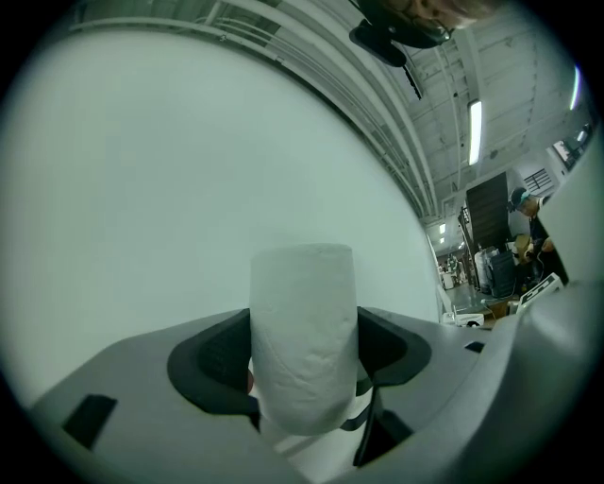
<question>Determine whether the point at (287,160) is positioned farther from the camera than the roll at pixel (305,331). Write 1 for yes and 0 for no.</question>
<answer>1</answer>
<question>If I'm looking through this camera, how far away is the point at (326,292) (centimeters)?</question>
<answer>7 cm.</answer>
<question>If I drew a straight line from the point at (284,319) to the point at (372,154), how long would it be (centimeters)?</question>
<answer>186 cm.</answer>
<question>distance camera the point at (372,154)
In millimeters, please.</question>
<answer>1397 mm.</answer>
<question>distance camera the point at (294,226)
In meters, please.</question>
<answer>0.25 m.</answer>
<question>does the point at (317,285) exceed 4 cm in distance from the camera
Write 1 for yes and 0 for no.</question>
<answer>1</answer>
